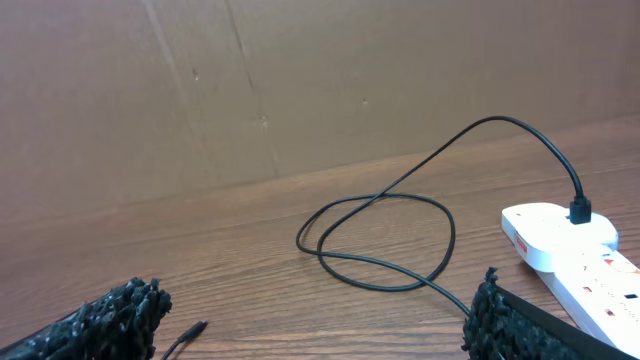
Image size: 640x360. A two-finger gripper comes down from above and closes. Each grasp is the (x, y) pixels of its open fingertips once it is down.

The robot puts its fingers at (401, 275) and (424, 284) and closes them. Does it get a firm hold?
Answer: No

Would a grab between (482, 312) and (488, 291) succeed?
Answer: No

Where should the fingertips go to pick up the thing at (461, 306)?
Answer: [[401, 285], [416, 270]]

